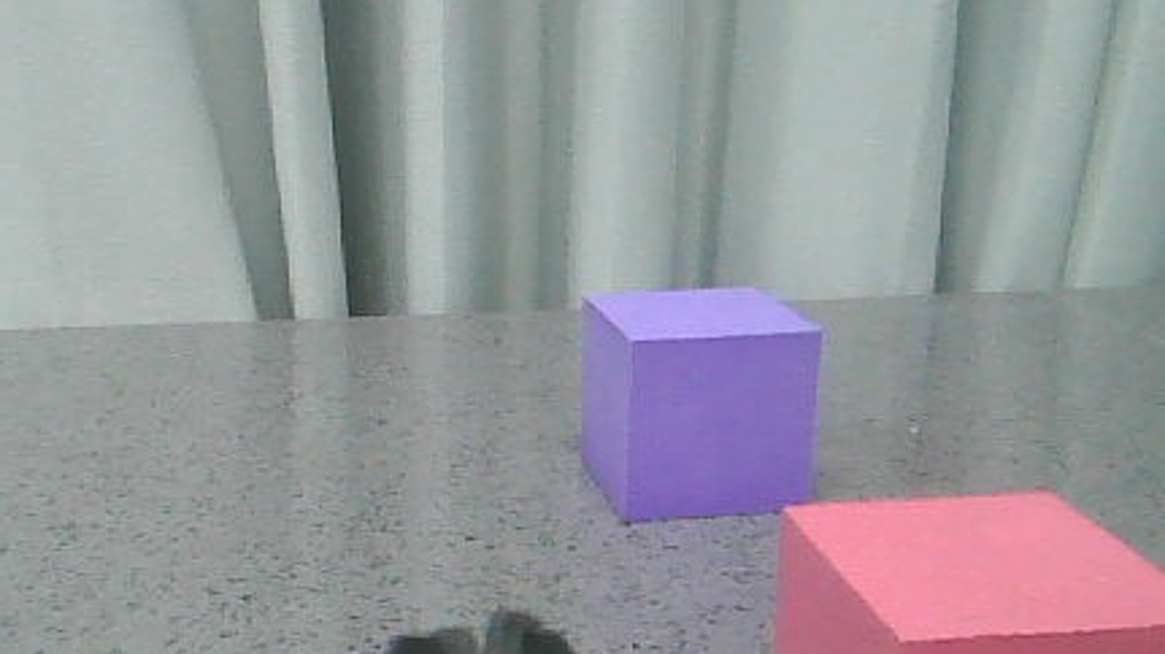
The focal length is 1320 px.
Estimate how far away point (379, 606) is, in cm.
36.2
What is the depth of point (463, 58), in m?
0.635
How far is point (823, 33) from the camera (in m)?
0.653
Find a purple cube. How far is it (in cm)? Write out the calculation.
Position in the image: (698, 376)
Edge pixels: (585, 405), (814, 405)
Size in pixels = 814 - 585 = 229 px
Physical size ≈ 7.6 cm
Distance = focal length × physical size / size in pixels = 1320 × 7.6 / 229 = 43.8 cm
